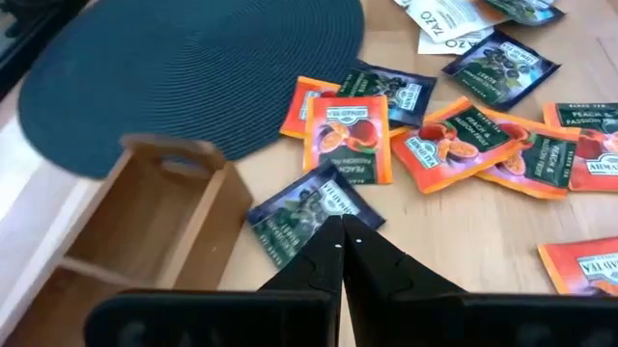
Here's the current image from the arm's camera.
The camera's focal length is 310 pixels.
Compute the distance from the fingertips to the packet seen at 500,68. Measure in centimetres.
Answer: 24.4
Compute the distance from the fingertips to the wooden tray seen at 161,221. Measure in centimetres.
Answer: 16.7
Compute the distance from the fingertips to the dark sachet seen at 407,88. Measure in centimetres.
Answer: 19.6
